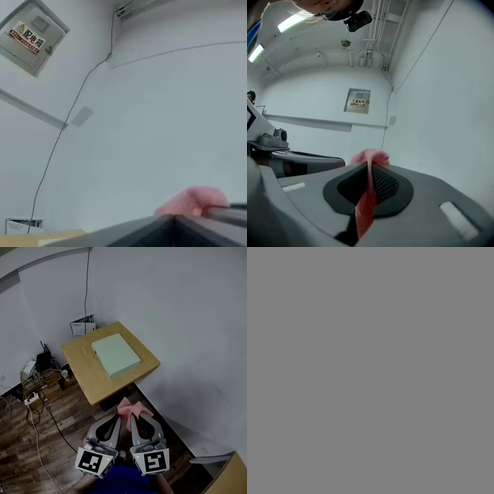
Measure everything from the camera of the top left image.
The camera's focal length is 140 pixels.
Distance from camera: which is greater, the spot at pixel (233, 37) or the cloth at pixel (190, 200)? My answer is the spot at pixel (233, 37).
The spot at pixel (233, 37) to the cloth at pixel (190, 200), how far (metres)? Looks like 1.207 m.
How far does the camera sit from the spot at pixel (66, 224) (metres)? Somewhere near 0.964 m.
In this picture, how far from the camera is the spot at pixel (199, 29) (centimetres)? It's 99.7 cm away.
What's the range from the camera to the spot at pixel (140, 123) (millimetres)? Close to 896 mm.
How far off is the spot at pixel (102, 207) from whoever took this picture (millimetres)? About 810 mm from the camera.
